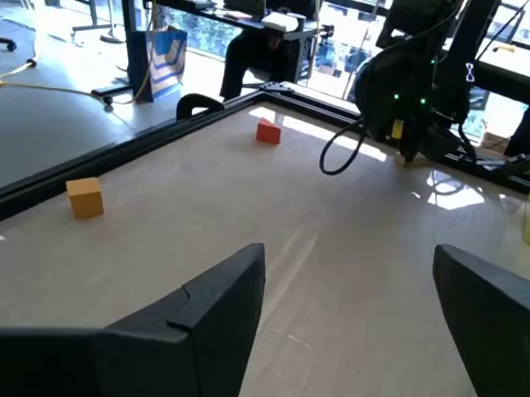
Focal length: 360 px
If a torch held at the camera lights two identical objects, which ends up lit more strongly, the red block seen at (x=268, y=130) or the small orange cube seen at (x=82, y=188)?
The small orange cube
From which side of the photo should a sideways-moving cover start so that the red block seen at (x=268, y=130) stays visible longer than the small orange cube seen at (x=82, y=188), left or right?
Left
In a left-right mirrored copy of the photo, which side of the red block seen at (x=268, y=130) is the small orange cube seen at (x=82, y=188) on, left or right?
Right
